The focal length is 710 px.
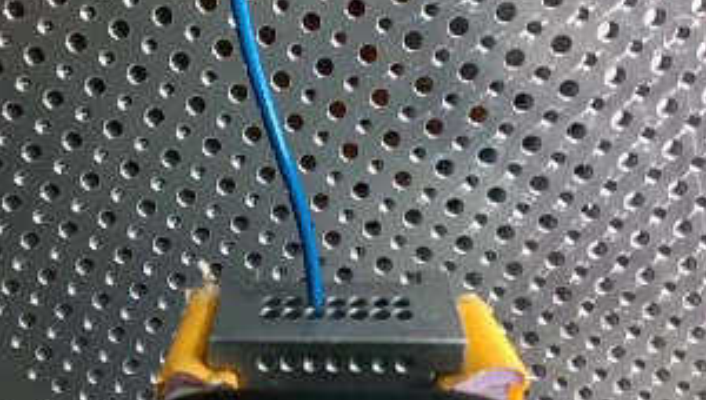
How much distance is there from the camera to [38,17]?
0.990 feet

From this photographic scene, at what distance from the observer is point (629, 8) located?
30.7 centimetres

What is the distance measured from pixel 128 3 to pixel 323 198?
4.85 inches

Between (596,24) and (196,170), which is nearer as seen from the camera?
(596,24)

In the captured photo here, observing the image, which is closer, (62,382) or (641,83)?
(641,83)

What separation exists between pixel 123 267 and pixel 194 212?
0.153ft

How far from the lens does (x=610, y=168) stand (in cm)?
33.0

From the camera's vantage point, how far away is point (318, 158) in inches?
12.83

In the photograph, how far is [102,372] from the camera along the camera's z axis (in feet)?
1.206

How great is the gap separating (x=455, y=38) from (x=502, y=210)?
0.084m

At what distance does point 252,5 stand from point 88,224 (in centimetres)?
13.1

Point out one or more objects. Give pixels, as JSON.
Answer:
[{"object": "thin blue cable", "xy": [274, 123]}]

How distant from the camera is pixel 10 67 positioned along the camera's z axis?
309 mm

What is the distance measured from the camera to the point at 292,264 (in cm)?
34.5

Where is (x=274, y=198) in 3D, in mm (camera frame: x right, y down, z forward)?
(-37, -1, 332)

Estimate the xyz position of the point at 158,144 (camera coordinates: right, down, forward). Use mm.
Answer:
(-89, -25, 322)

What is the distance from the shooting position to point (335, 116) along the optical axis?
32.4 cm
